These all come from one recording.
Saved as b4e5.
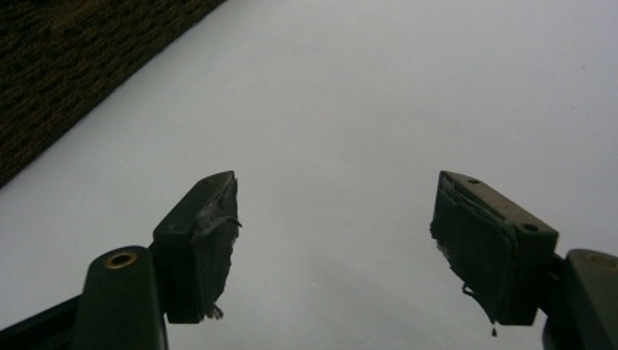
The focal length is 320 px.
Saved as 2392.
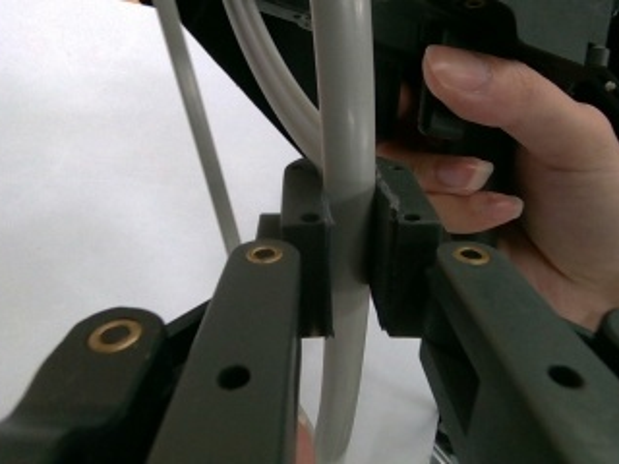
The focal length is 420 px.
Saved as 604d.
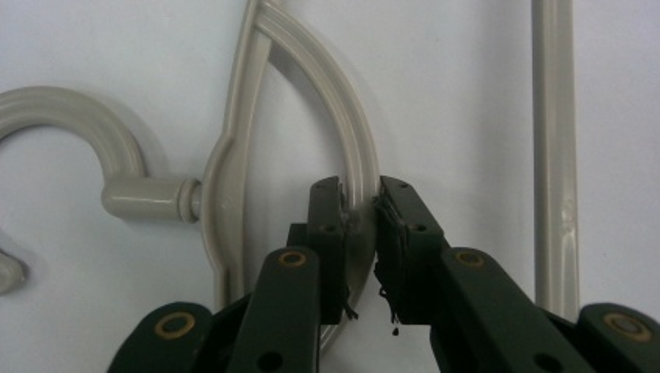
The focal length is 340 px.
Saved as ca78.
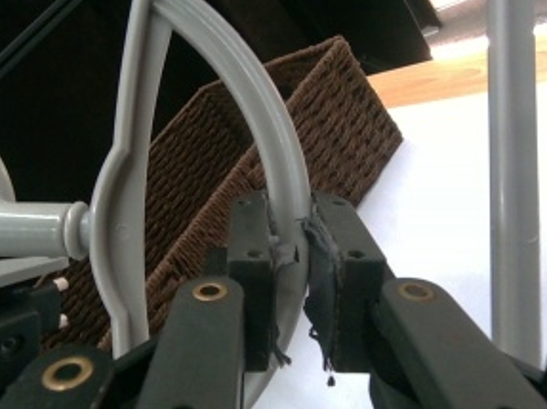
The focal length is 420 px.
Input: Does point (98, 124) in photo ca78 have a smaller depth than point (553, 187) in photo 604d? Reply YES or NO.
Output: NO
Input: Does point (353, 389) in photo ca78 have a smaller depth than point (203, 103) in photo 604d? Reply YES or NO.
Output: NO
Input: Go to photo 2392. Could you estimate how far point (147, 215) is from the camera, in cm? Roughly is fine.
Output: 28 cm
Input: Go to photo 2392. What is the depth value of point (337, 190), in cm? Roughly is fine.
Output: 10 cm
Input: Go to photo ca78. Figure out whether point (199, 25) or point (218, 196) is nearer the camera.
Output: Point (199, 25)
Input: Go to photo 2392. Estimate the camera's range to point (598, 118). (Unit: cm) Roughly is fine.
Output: 12 cm
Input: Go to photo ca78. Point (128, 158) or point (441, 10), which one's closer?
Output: Point (128, 158)
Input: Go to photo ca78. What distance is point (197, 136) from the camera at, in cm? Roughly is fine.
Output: 53 cm
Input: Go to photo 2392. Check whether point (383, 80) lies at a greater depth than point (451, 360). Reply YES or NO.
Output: YES
